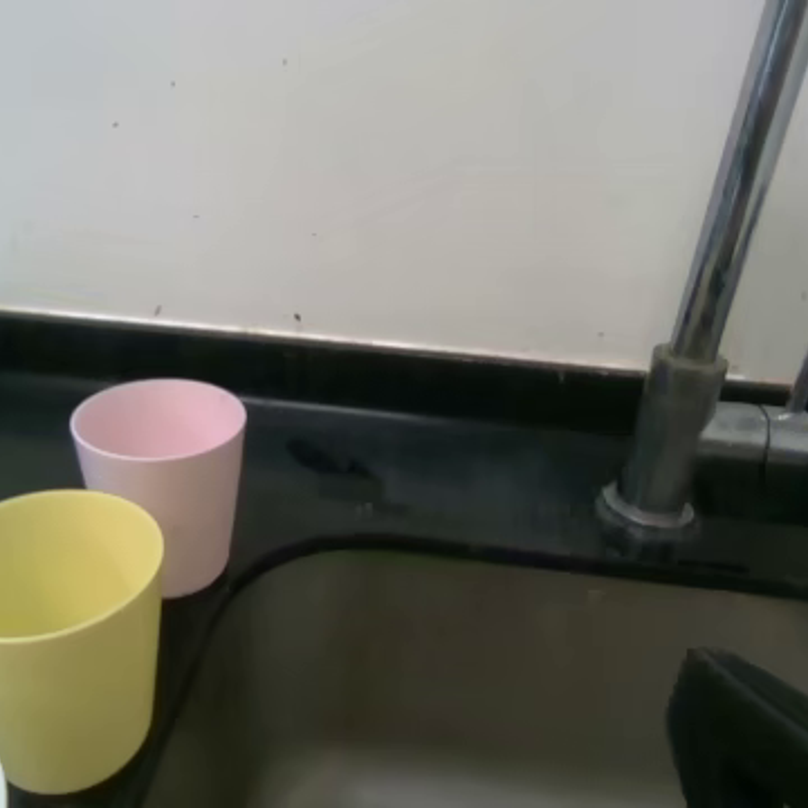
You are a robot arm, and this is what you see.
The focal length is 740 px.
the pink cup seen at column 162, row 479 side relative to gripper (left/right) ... Left.
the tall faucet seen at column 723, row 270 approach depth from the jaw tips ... 0.277 metres.
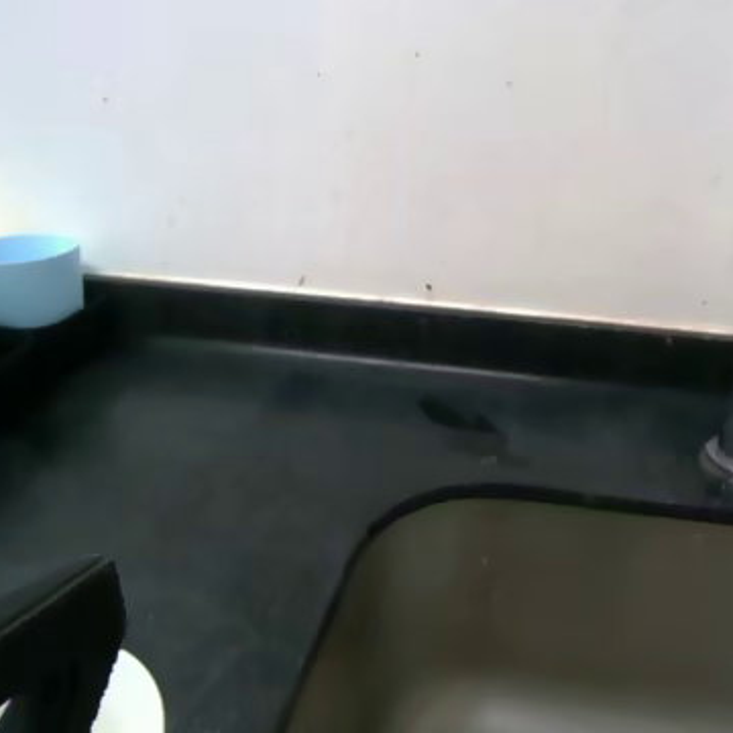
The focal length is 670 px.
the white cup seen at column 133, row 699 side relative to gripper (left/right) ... Left.
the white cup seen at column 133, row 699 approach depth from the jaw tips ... 0.094 metres.
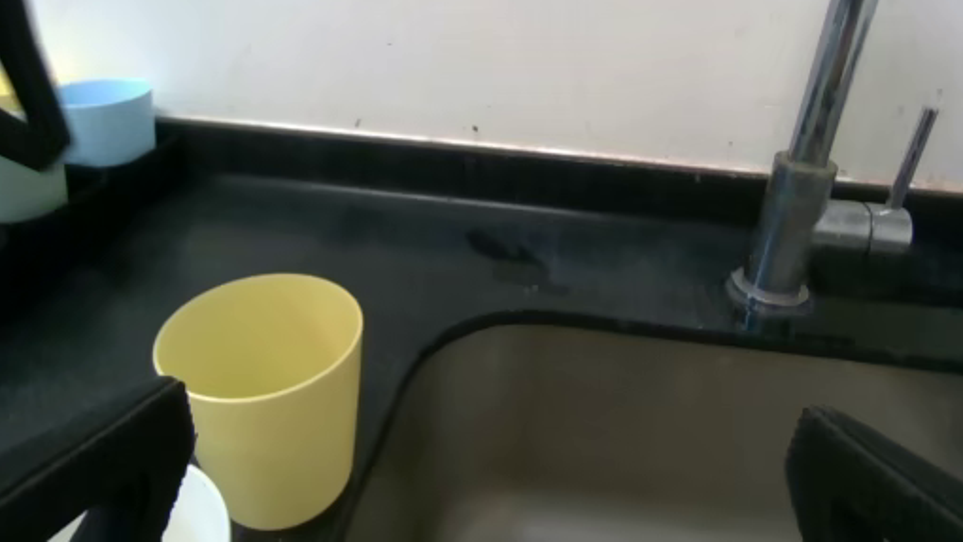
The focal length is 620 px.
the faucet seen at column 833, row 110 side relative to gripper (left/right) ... Right.
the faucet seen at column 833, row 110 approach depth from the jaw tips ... 0.276 metres.
